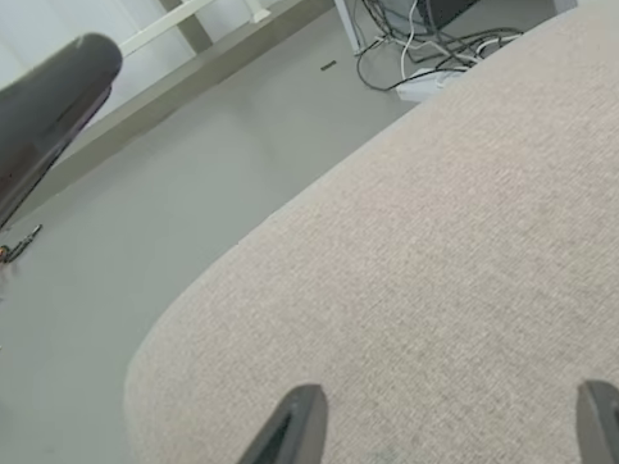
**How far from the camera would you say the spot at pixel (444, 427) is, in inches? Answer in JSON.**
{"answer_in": 8.8}

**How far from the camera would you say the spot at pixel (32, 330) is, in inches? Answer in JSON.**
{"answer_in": 66.8}

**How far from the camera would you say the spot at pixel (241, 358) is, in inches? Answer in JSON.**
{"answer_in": 13.8}

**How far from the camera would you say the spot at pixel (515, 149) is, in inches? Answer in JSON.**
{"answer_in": 14.0}

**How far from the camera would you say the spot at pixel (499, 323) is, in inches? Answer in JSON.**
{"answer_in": 9.7}

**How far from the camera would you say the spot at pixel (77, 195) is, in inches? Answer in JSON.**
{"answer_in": 88.6}

